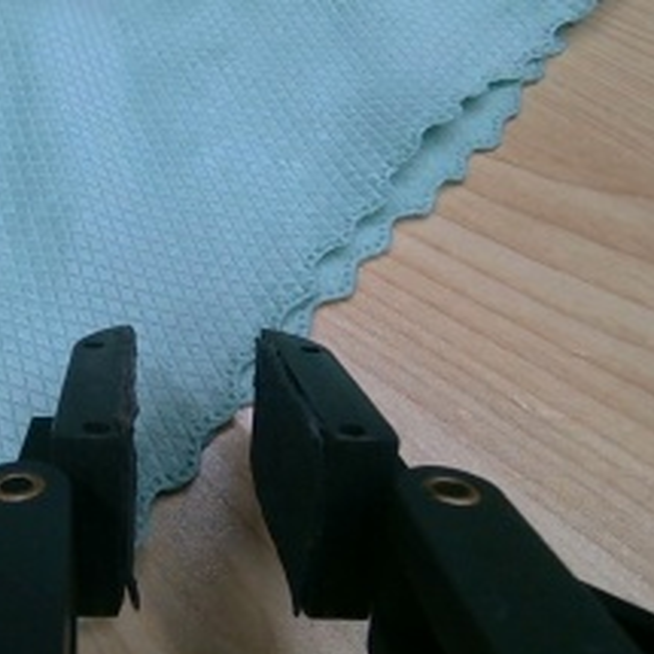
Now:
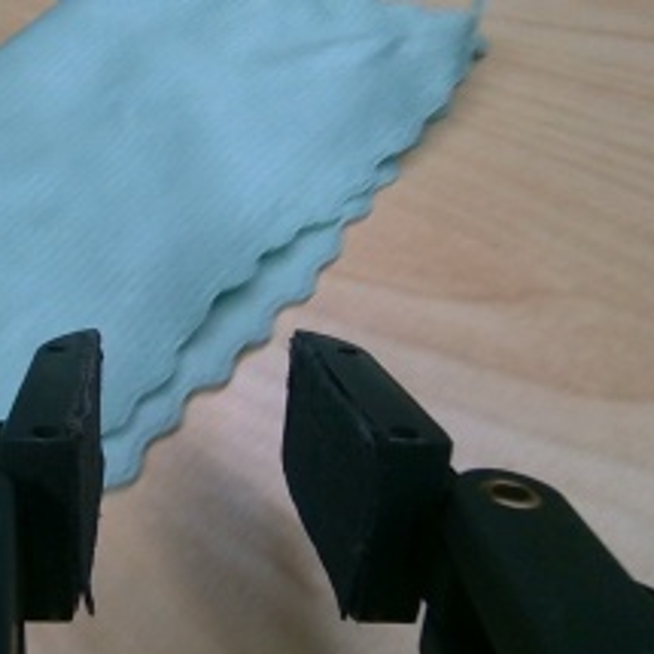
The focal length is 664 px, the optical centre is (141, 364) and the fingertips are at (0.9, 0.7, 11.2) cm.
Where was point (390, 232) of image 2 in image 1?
[528, 122]
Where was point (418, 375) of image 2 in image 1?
[554, 252]
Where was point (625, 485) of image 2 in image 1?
out of view
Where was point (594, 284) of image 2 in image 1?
out of view
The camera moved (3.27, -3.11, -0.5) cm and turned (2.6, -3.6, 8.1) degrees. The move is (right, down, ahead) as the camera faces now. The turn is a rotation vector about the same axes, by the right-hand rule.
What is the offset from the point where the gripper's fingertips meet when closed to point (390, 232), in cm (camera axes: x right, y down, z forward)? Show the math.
Match in image 1: (528, 122)
Lens distortion: small
Without the rotation = (528, 122) rotated by (-2.6, 3.6, -8.1) degrees = (541, 91)
Parallax in x = 541 - 390 = 151 px
Pixels from centre = 541 - 141 = 400 px
Depth = (focal length × move right - pixels from centre × move ahead) / parallax = (664 × 3.27 - 400 × (-0.5)) / 151 = (2171.28 - (-200)) / 151 = 2371.28 / 151 = 15.7 cm
Right of the camera = (x - centre x) × depth / focal length = (390 - 141) × 15.7 / 664 = 5.9 cm
Down from the camera = (y - centre y) × depth / focal length = (232 - 364) × 15.7 / 664 = -3.1 cm
Offset = (right, down, depth) - fingertips = (5.9, -3.1, 15.7) - (0.9, 0.7, 11.2) = (5.0, -3.8, 4.5) cm
Would closing now pinch that exact spot? no
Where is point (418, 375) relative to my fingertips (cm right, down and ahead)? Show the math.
Match in image 1: (554, 252)
Lens distortion: small
Without the rotation = (554, 252) rotated by (-2.6, 3.6, -8.1) degrees = (591, 217)
Parallax in x = 591 - 418 = 173 px
Pixels from centre = 591 - 141 = 450 px
Depth = (focal length × move right - pixels from centre × move ahead) / parallax = (664 × 3.27 - 450 × (-0.5)) / 173 = (2171.28 - (-225)) / 173 = 2396.28 / 173 = 13.9 cm
Right of the camera = (x - centre x) × depth / focal length = (418 - 141) × 13.9 / 664 = 5.8 cm
Down from the camera = (y - centre y) × depth / focal length = (375 - 364) × 13.9 / 664 = 0.2 cm
Offset = (right, down, depth) - fingertips = (5.8, 0.2, 13.9) - (0.9, 0.7, 11.2) = (4.9, -0.5, 2.7) cm
Would closing now pinch that exact spot? no
